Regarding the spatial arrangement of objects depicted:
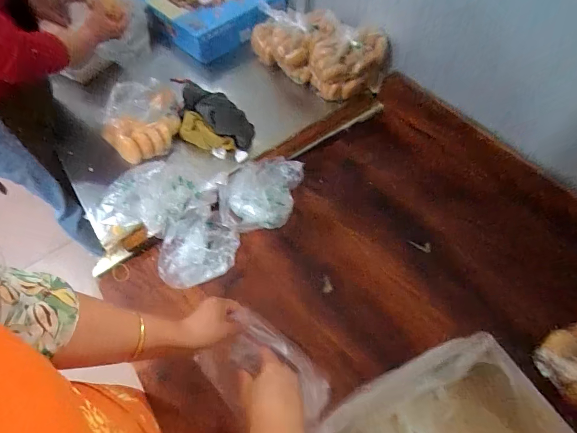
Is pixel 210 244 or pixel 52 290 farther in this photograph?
pixel 210 244

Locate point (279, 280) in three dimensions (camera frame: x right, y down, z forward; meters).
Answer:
(-0.020, 0.133, 0.670)

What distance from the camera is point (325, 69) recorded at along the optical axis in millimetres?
785

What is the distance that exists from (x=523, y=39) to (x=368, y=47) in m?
0.43

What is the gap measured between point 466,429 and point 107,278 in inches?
27.34

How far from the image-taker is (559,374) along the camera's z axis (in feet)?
1.72

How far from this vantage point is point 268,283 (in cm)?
66.3

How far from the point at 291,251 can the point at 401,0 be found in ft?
2.92

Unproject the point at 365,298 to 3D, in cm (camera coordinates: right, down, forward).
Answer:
(15.0, 16.2, 63.8)

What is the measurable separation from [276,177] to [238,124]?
0.621 ft

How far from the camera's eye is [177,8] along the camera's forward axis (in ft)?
3.30

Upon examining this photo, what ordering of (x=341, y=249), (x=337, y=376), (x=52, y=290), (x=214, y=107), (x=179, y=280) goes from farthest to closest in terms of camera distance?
(x=214, y=107) → (x=341, y=249) → (x=179, y=280) → (x=337, y=376) → (x=52, y=290)

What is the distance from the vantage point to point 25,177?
0.85 m

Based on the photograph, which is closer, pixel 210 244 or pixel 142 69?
pixel 210 244

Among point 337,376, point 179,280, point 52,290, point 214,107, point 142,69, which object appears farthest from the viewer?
point 142,69

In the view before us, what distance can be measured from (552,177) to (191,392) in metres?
0.86

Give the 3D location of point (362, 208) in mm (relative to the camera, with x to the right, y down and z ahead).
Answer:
(169, -18, 754)

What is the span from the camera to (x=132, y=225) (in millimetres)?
698

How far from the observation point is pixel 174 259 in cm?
65.8

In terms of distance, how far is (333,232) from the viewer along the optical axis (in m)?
0.72

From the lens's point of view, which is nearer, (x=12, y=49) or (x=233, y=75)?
(x=12, y=49)

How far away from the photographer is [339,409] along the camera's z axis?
42.2cm

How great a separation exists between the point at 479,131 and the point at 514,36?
0.32 meters
